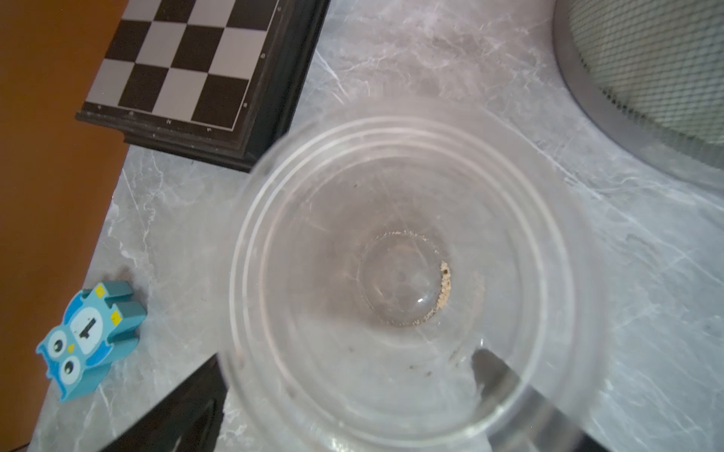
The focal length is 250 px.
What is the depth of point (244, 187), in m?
0.19
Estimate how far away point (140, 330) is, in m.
0.19
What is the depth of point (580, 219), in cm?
15.0
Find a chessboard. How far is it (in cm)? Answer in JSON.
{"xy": [200, 80], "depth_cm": 18.0}
